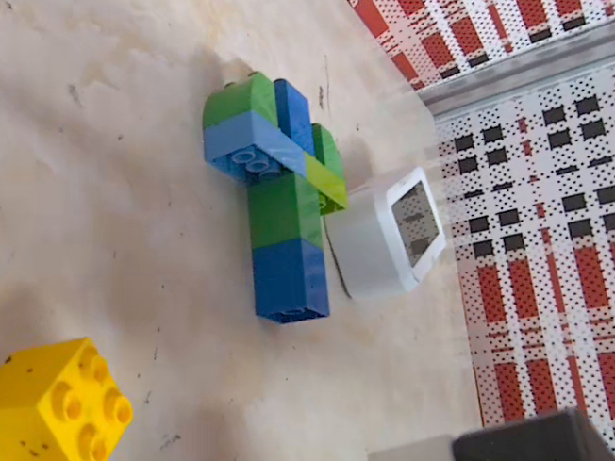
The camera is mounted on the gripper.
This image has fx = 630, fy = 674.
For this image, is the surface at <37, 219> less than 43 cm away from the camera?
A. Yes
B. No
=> A.
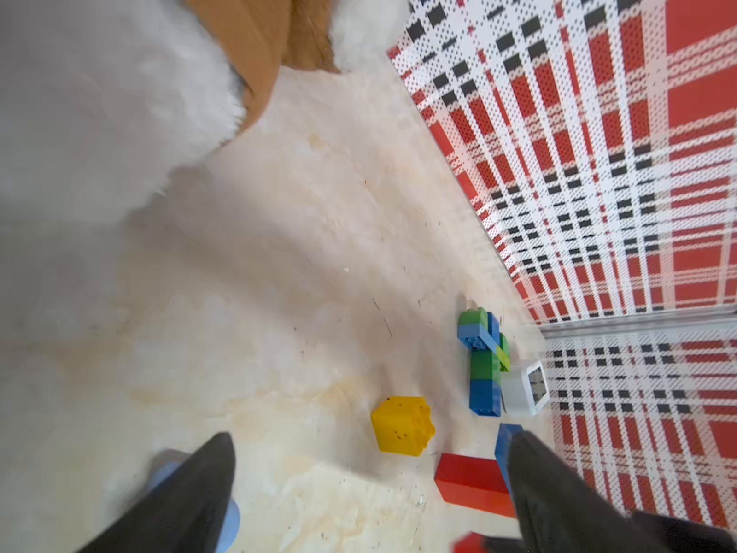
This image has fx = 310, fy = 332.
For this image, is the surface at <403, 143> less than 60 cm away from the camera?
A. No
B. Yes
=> B.
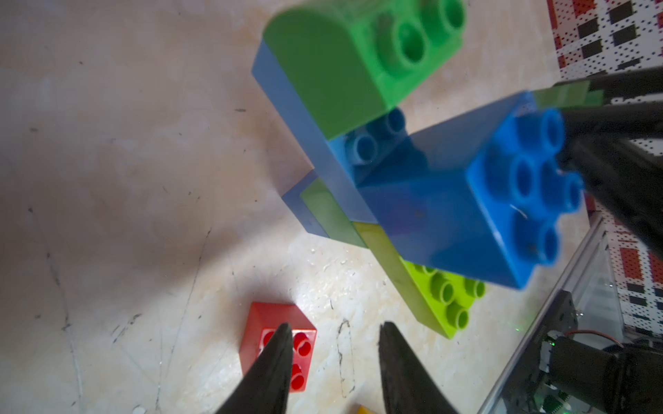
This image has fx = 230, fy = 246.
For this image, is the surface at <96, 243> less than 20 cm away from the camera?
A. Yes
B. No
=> A.
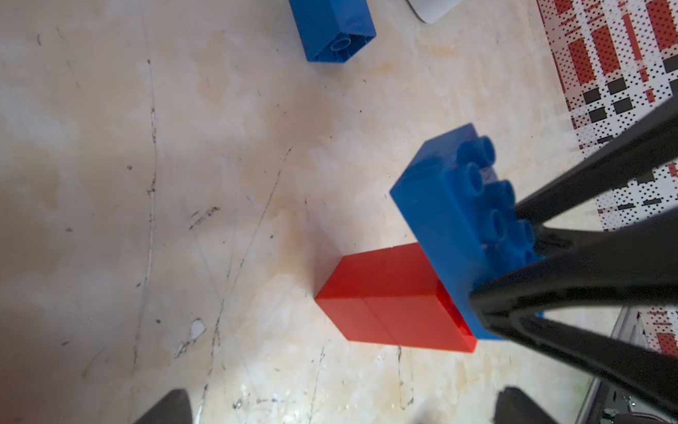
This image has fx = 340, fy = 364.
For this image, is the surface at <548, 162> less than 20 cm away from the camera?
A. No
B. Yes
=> A.
